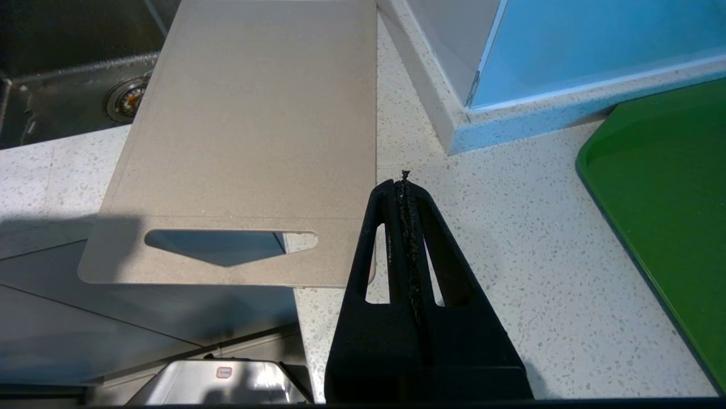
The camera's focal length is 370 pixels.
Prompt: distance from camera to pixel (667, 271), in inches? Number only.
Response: 12

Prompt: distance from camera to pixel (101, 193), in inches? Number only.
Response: 14

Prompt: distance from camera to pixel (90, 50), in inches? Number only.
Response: 27

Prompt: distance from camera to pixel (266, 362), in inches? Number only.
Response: 33

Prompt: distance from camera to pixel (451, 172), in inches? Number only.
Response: 14

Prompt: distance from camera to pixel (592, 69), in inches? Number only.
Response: 13

